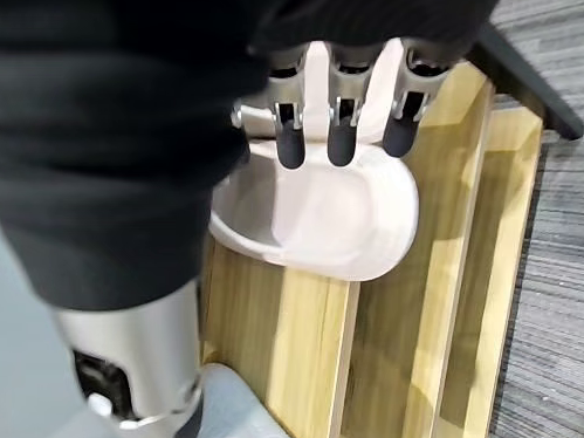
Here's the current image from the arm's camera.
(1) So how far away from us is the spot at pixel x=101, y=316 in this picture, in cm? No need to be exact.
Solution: I'd estimate 5 cm.
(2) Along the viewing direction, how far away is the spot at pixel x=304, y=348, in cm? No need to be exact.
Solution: Maybe 32 cm.
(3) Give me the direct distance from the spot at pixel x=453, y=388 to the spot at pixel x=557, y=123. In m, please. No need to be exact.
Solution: Around 0.39 m.
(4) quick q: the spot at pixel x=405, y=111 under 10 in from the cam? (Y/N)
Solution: Y
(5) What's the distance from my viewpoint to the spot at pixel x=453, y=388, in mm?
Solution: Roughly 555 mm.
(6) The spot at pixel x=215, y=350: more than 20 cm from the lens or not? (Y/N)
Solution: Y
